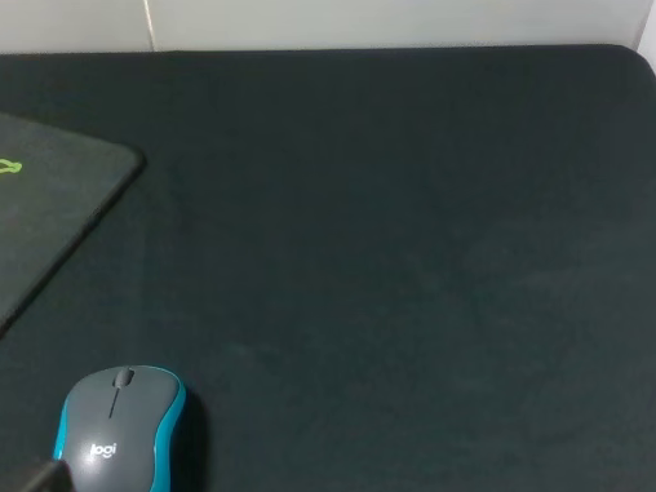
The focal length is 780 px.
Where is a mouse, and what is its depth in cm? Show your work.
Pixel: (123, 411)
Opposite edges: (56, 444), (169, 462)
Apparent size = √((169 - 56)² + (462 - 444)²) = 114 px
Actual size ≈ 5.3 cm
Depth = focal length · actual size / apparent size = 780 · 5.3 / 114 = 36.3 cm
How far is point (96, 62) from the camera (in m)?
0.62
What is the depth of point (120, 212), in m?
0.51
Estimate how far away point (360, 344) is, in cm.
45.0
